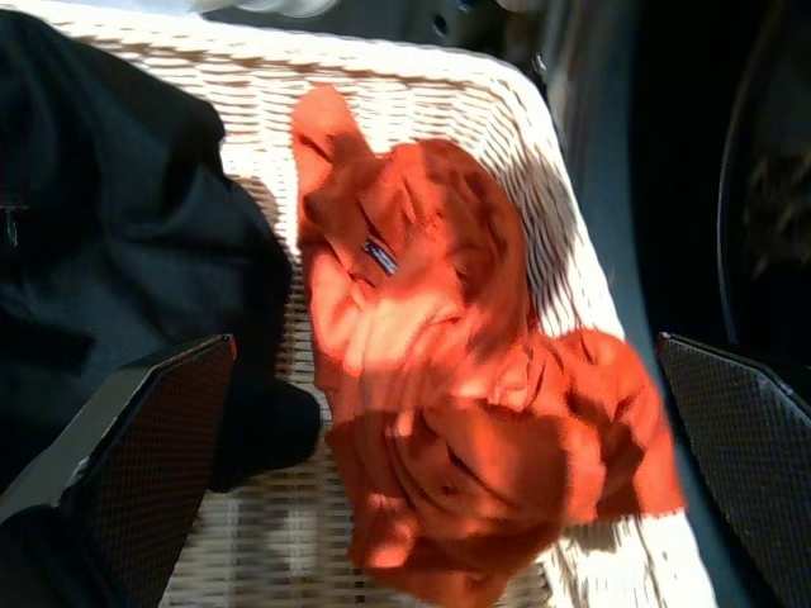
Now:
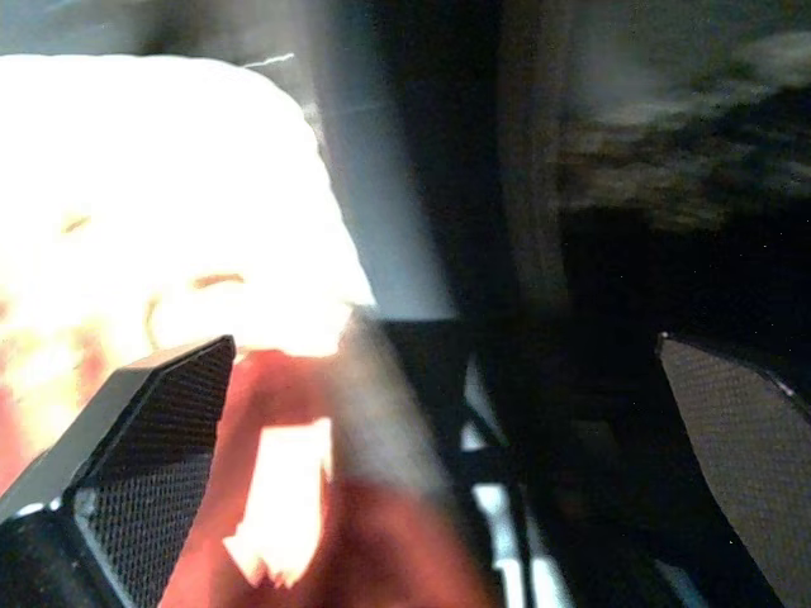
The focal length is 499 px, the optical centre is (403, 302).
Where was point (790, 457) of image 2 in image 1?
on the gripper
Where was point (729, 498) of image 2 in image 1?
on the gripper
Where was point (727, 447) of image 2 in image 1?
on the gripper
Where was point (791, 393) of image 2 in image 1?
on the gripper
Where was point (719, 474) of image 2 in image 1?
on the gripper
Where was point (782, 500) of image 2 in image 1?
on the gripper
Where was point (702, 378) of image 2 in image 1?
on the gripper
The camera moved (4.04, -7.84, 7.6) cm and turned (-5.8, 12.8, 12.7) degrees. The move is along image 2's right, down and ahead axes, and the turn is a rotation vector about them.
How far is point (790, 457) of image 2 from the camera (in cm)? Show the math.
Same point in image 1: it moves with the camera, so can't triangulate
Estimated depth ~ 7.2 cm
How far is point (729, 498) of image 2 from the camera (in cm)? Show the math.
Same point in image 1: it moves with the camera, so can't triangulate
Estimated depth ~ 8.4 cm
